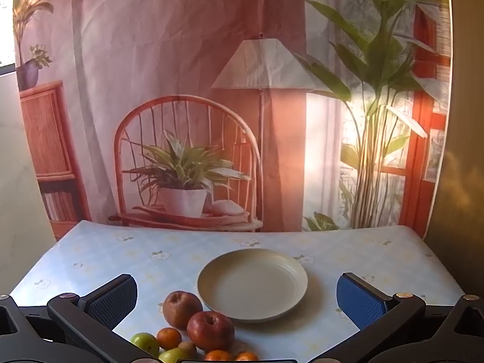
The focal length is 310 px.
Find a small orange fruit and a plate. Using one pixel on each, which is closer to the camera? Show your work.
Small orange fruit: at (169, 337), depth ~ 41.5 cm
Plate: at (247, 285), depth ~ 55.4 cm
Compare the depths: 41.5 < 55.4
Closer to the camera: small orange fruit
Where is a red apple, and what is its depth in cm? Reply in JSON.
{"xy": [210, 331], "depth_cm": 39.6}
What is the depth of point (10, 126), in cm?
89.1
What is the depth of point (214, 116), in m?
0.73
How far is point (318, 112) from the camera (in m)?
0.70
